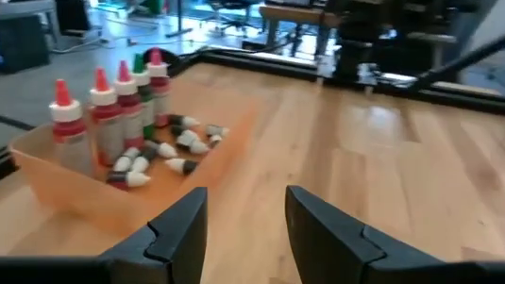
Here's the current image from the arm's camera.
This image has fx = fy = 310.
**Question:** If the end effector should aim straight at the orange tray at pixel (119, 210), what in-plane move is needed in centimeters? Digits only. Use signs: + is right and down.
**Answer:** [-9.8, +8.4]

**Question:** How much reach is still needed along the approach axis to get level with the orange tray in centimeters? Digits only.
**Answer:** 13.1

